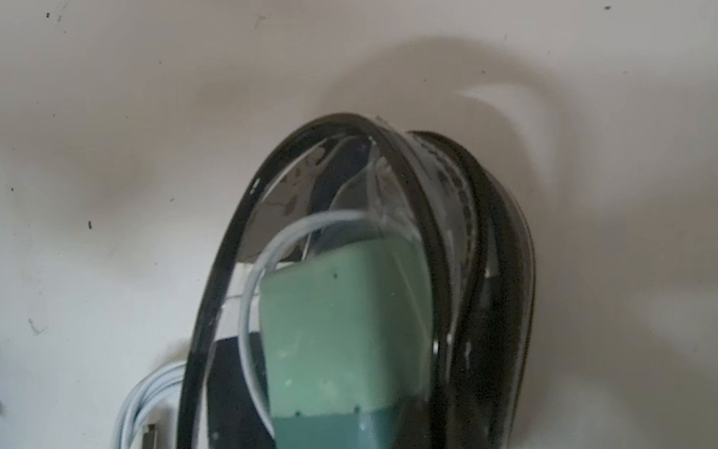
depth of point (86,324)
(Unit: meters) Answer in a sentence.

The distance from the camera to point (86,324) is 0.227 m.

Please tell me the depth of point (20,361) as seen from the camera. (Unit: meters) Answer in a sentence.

The depth of point (20,361) is 0.251 m.

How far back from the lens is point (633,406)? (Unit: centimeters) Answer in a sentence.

Point (633,406) is at a depth of 11.4 cm.

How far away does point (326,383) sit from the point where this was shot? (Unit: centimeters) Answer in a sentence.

Seen from the camera, point (326,383) lies at a depth of 12.7 cm.

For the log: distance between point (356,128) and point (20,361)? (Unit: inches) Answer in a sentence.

From point (356,128) to point (20,361) it is 8.0 in.

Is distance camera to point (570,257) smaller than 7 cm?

no

